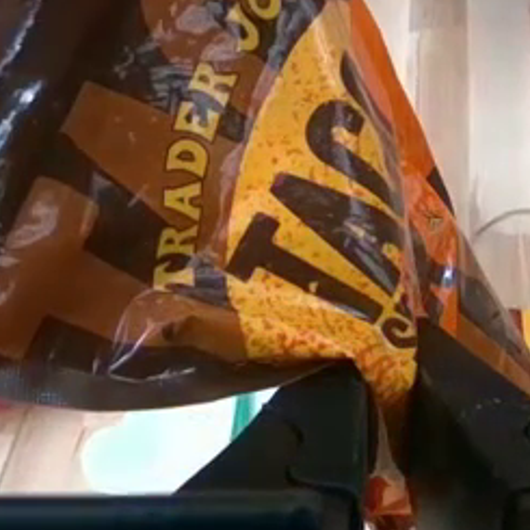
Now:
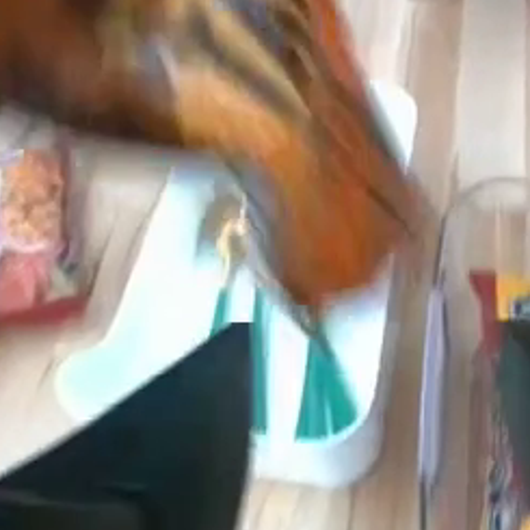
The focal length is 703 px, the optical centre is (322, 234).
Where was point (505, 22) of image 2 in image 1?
[511, 41]
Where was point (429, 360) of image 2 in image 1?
hidden
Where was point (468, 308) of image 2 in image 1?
hidden
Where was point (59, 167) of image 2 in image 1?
hidden
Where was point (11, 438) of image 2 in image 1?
hidden
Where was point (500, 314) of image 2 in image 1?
out of view
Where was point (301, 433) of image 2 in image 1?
hidden
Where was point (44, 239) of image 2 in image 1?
hidden
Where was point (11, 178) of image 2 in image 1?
hidden
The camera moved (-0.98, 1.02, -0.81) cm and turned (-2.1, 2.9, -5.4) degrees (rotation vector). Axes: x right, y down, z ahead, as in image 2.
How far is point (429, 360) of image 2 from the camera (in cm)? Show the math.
Match in image 1: hidden, so can't triangulate
Depth ≈ 36.3 cm
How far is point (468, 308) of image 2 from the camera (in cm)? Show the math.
Match in image 1: hidden, so can't triangulate
Depth ≈ 37.6 cm
